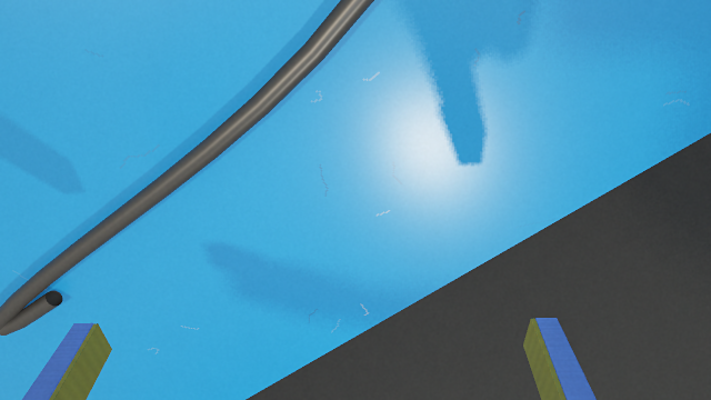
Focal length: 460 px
Q1. How far away does pixel <213, 251> sit from the point where this was shot?
A1. 0.162 m

Q2. Estimate depth: pixel <537, 132>.
A2. 0.138 m

Q3. Pixel <629, 215> vs pixel <176, 190>, which is nearer the lens?
A3. Pixel <176, 190>

Q4. What's the camera's distance to pixel <469, 107>?
A4. 0.133 m

Q5. Tell me the distance between the camera and pixel <289, 236>.
A5. 0.159 m

Q6. distance from pixel <213, 251> to pixel <469, 107>?
A6. 0.099 m

Q7. Camera distance of pixel <328, 163>?
A7. 0.142 m

Q8. Can you measure pixel <629, 215> to pixel <537, 132>?
A8. 0.462 m

